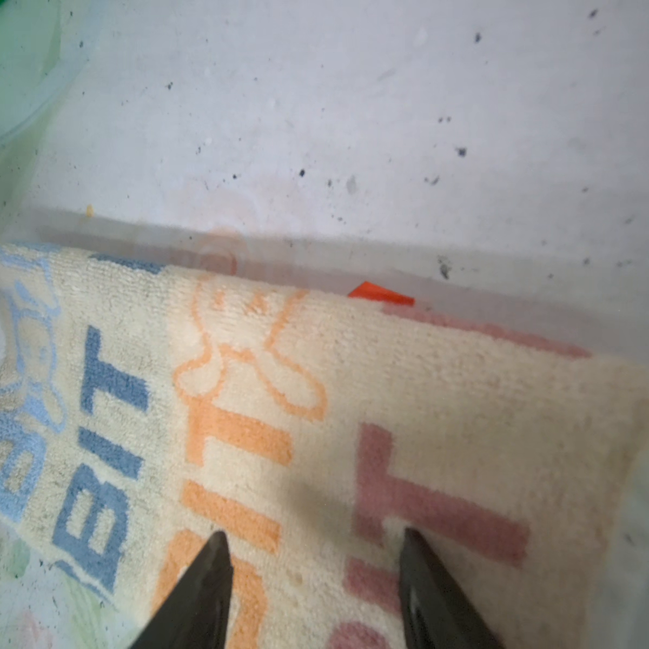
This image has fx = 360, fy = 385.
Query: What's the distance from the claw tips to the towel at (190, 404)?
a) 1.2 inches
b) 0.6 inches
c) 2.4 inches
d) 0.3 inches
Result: c
